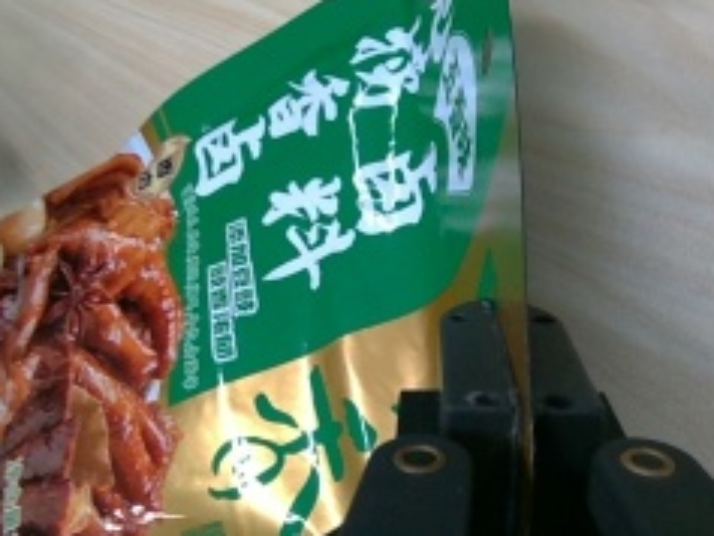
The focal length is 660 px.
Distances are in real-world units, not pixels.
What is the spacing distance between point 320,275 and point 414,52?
6.4 cm

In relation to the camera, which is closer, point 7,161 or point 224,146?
point 224,146

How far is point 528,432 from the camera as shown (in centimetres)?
7.7

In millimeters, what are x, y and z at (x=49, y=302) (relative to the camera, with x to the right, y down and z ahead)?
(-93, 11, 211)

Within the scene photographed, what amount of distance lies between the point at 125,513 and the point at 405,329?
8.6cm

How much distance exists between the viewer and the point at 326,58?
18.9 cm

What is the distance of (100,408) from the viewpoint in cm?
17.9

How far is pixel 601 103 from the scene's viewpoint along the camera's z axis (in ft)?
0.494

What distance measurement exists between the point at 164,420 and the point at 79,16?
0.212 m

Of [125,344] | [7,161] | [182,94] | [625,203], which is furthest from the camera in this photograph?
[7,161]

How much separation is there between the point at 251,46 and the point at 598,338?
0.140 m

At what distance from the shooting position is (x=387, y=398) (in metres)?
0.130

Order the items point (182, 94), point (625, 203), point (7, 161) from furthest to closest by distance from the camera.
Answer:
point (7, 161) > point (182, 94) > point (625, 203)

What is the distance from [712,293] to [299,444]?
0.300 ft

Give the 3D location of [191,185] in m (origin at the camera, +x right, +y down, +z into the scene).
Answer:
(-0.047, -0.024, 0.196)

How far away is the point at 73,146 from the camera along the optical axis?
0.265 metres

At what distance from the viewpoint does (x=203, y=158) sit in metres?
0.198

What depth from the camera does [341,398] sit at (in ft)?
0.469

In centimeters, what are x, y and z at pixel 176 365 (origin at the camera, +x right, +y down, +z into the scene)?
(-4.6, 2.5, 17.1)

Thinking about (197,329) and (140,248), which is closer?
(197,329)

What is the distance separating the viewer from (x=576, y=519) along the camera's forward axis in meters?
0.075

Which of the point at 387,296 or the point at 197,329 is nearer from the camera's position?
the point at 387,296
